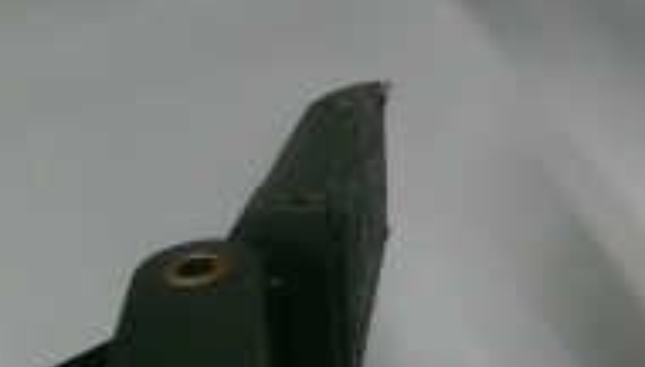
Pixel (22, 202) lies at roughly 191 mm from the camera.
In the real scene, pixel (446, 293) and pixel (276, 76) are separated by 71 mm, point to point.
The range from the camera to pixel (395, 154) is 160 mm.
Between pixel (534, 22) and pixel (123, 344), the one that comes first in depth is pixel (123, 344).
